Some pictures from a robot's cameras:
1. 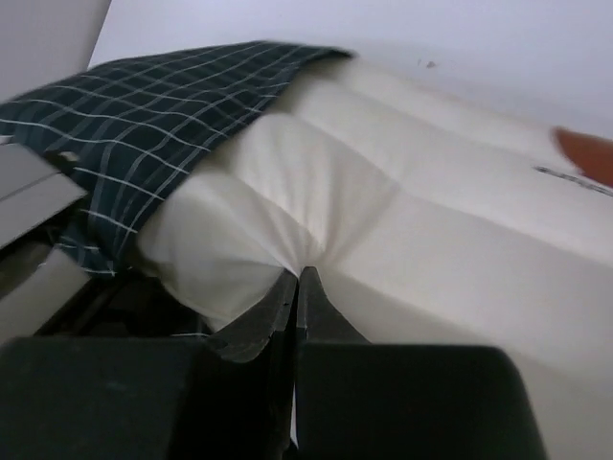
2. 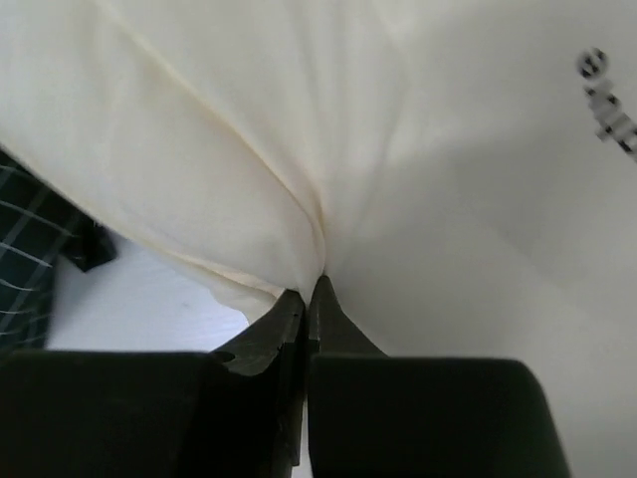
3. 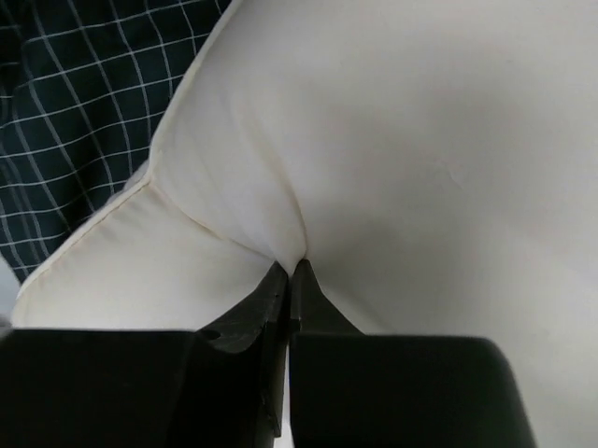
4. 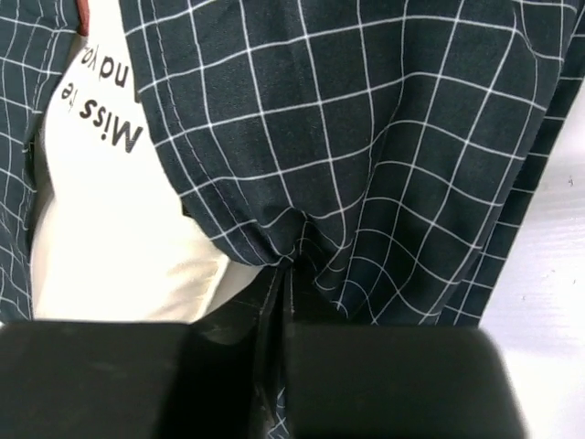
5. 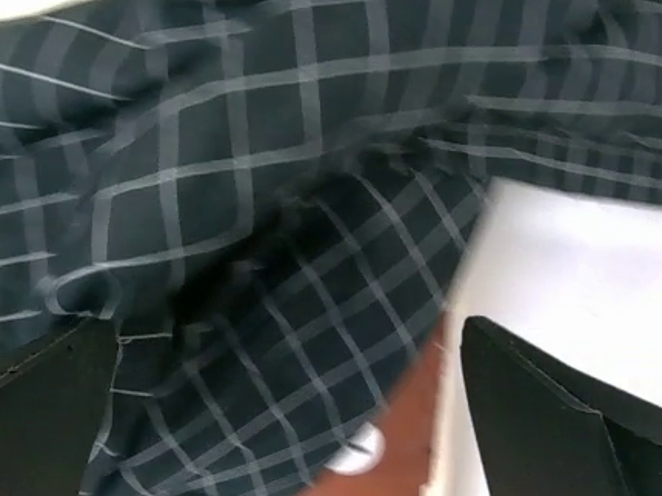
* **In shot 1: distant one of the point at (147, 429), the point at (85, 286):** The point at (85, 286)
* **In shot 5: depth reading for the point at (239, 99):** 15 cm
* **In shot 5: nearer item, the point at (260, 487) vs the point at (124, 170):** The point at (124, 170)
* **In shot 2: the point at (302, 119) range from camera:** 18 cm
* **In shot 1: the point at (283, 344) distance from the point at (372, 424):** 5 cm
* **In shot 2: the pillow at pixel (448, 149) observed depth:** 17 cm
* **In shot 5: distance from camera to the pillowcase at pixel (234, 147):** 15 cm
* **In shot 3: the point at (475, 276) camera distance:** 16 cm
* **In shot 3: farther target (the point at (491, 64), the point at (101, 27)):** The point at (101, 27)
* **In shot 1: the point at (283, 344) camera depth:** 7 cm
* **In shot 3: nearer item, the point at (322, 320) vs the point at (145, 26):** The point at (322, 320)
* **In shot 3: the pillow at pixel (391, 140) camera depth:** 16 cm
